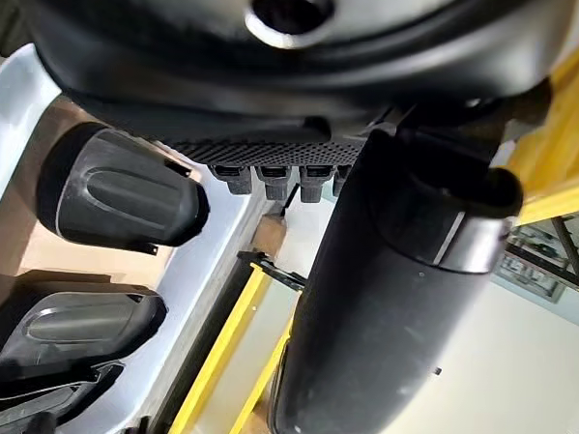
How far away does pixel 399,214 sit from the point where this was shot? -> Approximately 0.061m
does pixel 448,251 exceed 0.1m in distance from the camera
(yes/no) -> No
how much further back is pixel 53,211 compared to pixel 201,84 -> Approximately 0.284m
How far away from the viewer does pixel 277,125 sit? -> Approximately 0.066m
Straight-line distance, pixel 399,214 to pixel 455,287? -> Approximately 0.022m
